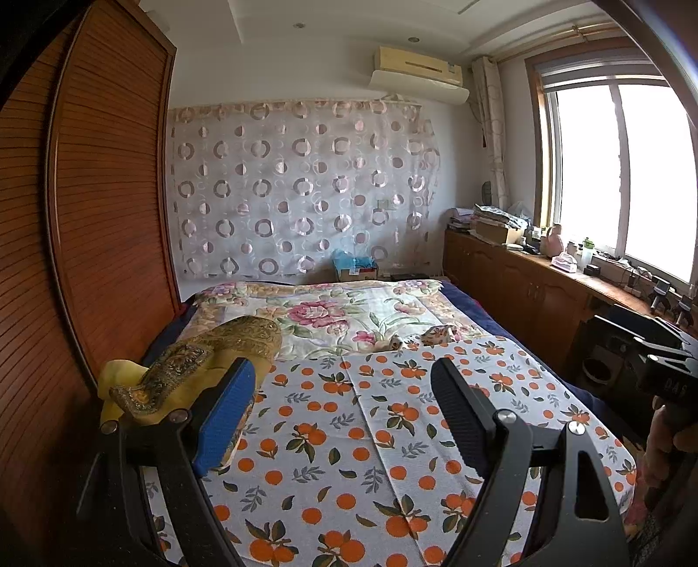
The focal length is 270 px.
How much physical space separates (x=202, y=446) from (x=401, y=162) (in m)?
2.248

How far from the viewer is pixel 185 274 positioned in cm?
196.6

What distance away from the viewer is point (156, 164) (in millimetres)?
865

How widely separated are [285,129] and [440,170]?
52.10 inches

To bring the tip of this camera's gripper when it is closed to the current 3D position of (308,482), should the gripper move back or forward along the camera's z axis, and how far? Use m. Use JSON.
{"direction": "forward", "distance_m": 0.111}

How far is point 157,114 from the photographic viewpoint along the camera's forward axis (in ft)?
2.515

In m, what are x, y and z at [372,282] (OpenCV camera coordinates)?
(0.184, -0.067, 1.567)

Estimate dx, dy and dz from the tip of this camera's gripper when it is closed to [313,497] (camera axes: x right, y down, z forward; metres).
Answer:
(-0.028, 0.179, 0.092)

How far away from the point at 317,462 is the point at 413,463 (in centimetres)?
11.3

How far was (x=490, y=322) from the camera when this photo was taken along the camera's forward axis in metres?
1.125

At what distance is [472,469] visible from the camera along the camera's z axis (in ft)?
0.797

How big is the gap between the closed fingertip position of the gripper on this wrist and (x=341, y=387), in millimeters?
285

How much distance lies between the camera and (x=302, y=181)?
1.900 meters

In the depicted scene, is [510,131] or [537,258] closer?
[537,258]

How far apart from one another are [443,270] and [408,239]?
19.09 inches

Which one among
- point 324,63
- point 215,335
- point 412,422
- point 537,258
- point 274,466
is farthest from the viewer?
point 324,63

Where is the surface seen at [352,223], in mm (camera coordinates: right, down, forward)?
(92, -559, 2104)

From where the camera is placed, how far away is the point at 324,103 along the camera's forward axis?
5.547 ft

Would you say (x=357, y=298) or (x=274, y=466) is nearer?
(x=274, y=466)

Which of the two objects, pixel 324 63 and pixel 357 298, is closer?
pixel 357 298

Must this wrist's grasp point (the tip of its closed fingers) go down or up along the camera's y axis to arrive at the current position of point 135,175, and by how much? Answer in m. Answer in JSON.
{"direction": "up", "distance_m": 0.487}

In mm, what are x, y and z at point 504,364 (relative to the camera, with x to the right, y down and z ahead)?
(313, 135, 436)

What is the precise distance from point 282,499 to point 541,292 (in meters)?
1.641

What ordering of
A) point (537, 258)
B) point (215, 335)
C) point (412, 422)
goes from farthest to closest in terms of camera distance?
point (537, 258), point (215, 335), point (412, 422)

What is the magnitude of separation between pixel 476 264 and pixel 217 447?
2.138 metres

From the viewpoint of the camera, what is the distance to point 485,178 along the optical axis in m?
2.030

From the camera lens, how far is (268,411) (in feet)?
1.105
